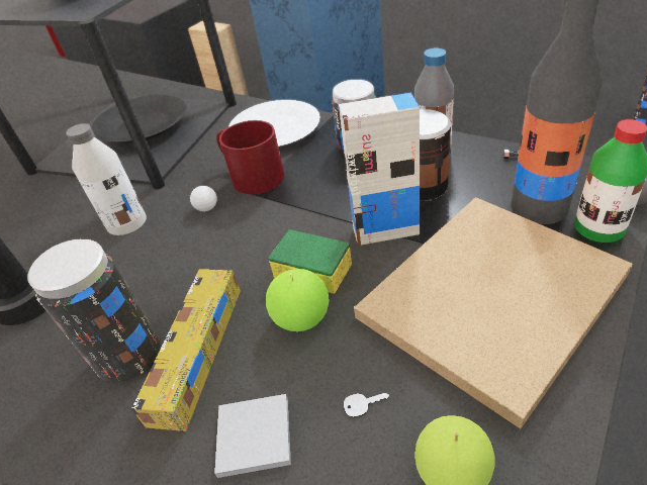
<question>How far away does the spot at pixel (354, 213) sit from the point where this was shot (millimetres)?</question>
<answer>629 mm</answer>
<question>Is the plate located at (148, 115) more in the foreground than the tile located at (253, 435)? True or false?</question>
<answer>false</answer>
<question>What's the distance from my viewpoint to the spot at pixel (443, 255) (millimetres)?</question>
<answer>606 mm</answer>
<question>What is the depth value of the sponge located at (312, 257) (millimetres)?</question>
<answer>611 mm</answer>
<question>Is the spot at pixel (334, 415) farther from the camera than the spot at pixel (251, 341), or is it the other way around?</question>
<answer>the spot at pixel (251, 341)</answer>
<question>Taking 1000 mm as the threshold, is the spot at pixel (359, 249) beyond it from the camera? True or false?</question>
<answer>false</answer>
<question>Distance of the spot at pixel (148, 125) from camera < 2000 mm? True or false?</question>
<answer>true</answer>
